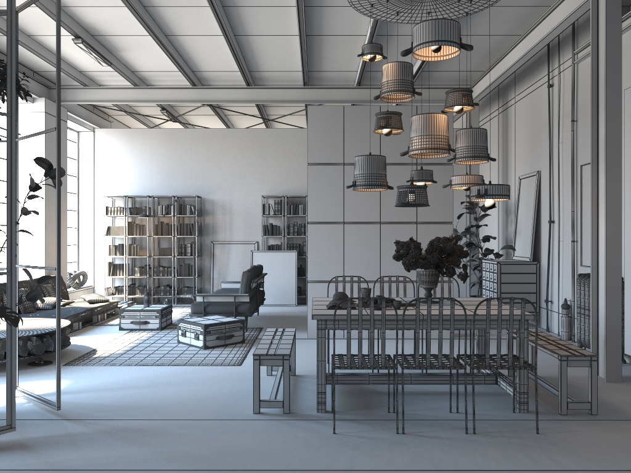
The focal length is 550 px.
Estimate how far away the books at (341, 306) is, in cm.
620.1
